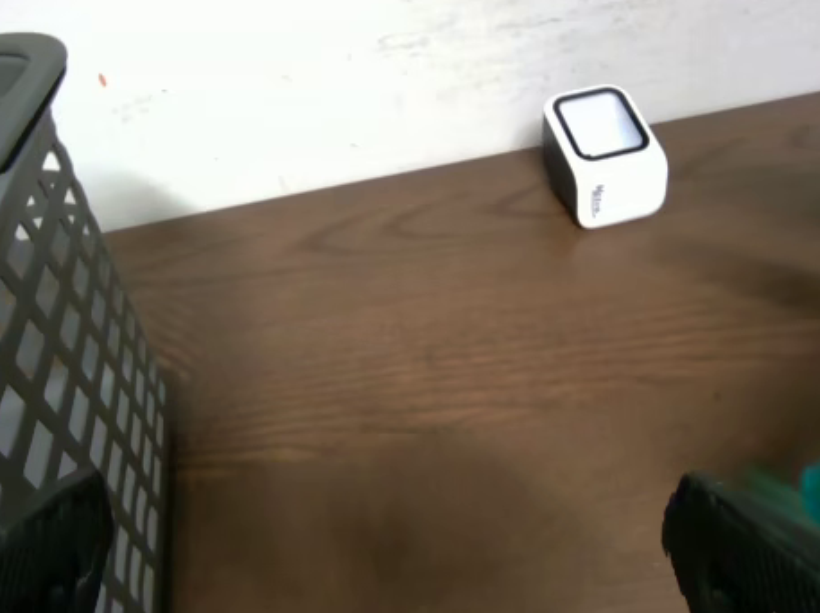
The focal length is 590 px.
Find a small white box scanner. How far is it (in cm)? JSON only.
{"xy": [603, 155], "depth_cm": 53.5}
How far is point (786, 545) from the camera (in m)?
0.068
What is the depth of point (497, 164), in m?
0.661
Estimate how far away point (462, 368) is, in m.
0.463
